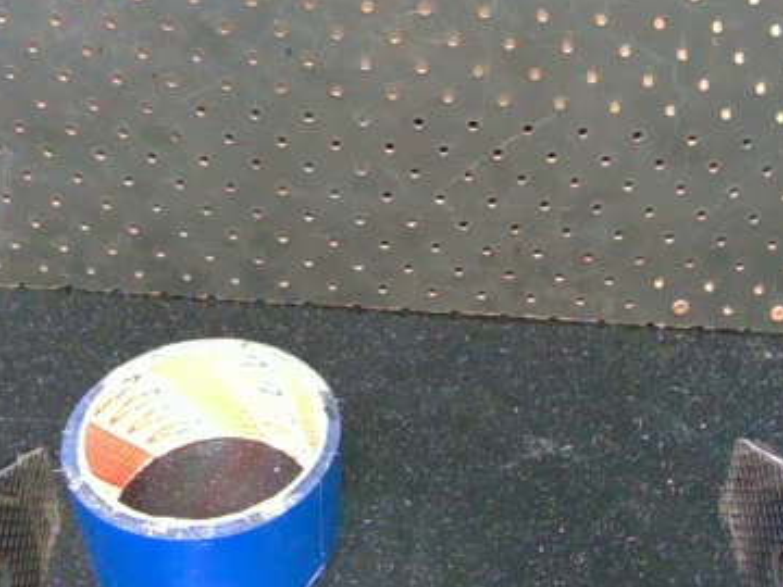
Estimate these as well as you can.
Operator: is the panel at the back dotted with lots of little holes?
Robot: yes, it's covered in them
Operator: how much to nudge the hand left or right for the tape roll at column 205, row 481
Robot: left by 7.6 centimeters
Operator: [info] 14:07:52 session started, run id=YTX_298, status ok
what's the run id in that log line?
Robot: the run id is YTX_298.
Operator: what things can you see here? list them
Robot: a roll of blue tape, a dark speckled surface, a grey panel full of small holes, and the tips of two gripper fingers.
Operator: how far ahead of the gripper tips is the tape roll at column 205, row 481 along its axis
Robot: 12.6 centimeters
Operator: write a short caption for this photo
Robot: a roll of blue tape sits on a dark speckled surface in front of a perforated panel.
